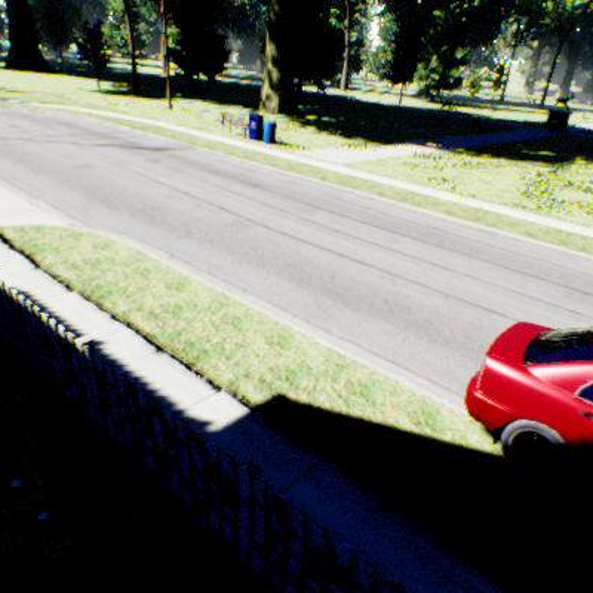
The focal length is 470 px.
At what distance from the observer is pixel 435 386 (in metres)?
6.86

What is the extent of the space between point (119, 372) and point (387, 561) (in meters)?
3.06

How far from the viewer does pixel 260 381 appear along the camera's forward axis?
652 cm

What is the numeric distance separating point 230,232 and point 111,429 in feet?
26.3

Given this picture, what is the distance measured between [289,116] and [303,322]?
33599mm

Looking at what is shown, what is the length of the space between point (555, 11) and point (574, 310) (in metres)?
88.7

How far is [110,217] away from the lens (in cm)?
1287

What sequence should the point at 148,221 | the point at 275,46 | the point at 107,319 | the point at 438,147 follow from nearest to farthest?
the point at 107,319 → the point at 148,221 → the point at 438,147 → the point at 275,46

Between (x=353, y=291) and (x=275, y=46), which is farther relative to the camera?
(x=275, y=46)

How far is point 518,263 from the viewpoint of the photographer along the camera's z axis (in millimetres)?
11940

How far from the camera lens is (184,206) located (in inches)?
560

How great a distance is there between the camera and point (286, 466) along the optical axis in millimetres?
5116

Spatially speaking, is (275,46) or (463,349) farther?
(275,46)

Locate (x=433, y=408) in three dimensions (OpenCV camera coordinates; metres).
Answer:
(1.86, 1.52, 6.18)

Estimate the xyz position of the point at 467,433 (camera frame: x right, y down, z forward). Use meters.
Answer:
(2.17, 1.74, 5.75)

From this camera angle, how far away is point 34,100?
3345 cm

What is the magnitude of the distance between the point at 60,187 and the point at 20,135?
9.43m

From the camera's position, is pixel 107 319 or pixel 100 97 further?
pixel 100 97

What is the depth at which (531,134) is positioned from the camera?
42.5m

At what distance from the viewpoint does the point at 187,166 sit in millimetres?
19209

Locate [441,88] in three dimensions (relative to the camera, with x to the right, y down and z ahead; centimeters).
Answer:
(2048, -2888, 6883)

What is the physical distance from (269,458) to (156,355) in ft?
8.74

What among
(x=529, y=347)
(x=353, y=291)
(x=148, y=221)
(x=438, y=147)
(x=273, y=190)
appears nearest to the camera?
(x=529, y=347)
